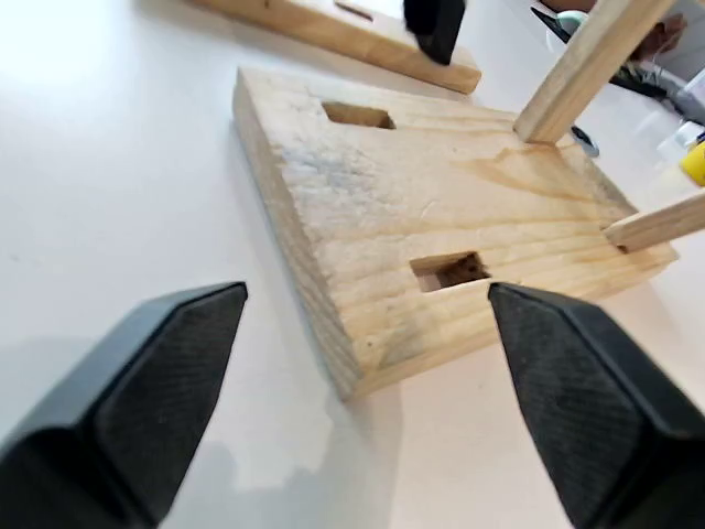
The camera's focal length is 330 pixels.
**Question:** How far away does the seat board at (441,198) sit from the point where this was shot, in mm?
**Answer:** about 148 millimetres

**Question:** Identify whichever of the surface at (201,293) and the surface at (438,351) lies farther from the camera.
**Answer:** the surface at (438,351)

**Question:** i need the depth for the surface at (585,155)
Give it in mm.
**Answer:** about 233 millimetres

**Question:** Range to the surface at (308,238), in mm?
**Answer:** about 110 millimetres

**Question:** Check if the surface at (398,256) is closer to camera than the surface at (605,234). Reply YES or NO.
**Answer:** YES

